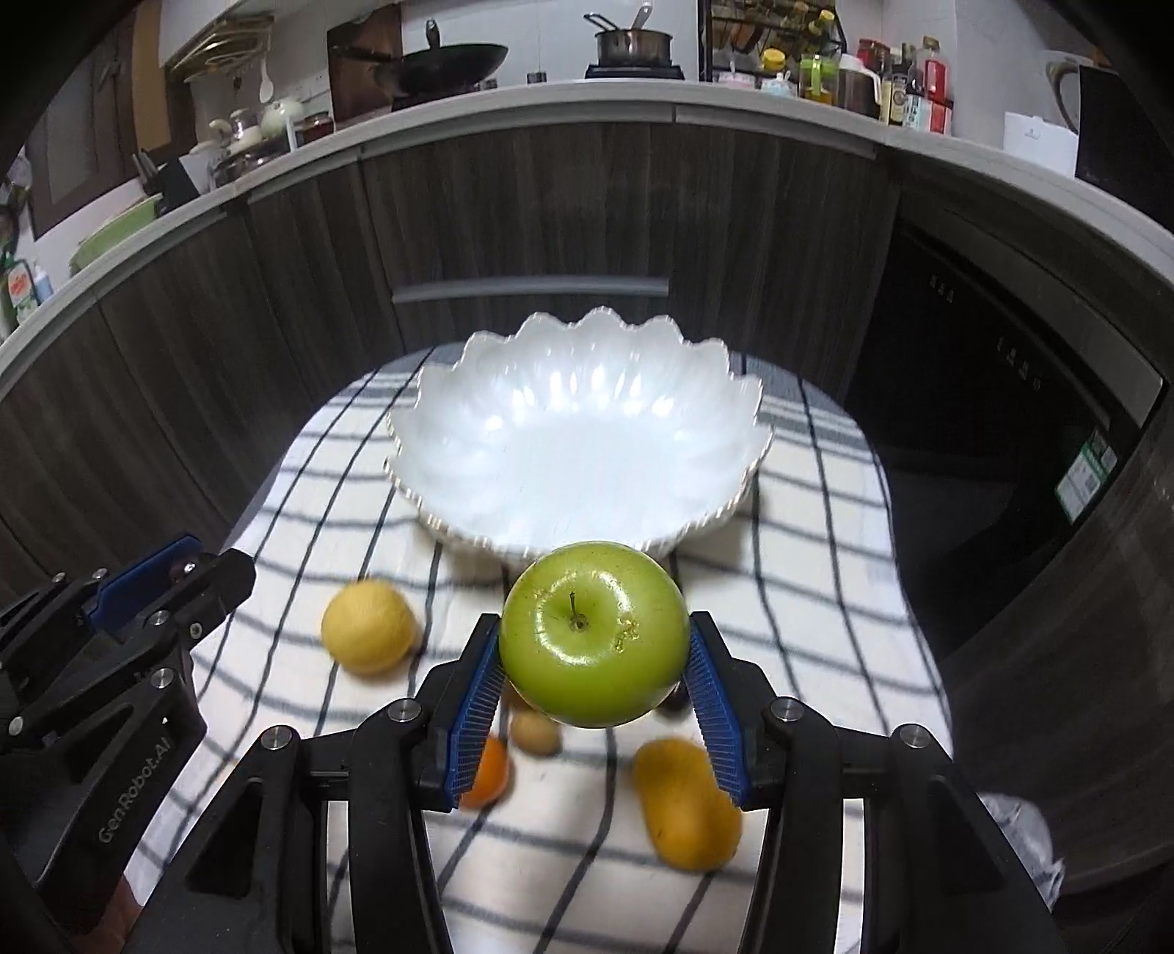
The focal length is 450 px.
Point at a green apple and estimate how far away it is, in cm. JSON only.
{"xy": [593, 641], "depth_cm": 9.4}
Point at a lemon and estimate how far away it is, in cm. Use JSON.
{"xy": [368, 624], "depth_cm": 22.7}
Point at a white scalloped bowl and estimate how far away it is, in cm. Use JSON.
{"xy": [593, 428], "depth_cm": 39.7}
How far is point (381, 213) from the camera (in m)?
0.696
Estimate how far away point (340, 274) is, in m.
0.803
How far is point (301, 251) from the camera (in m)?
0.749
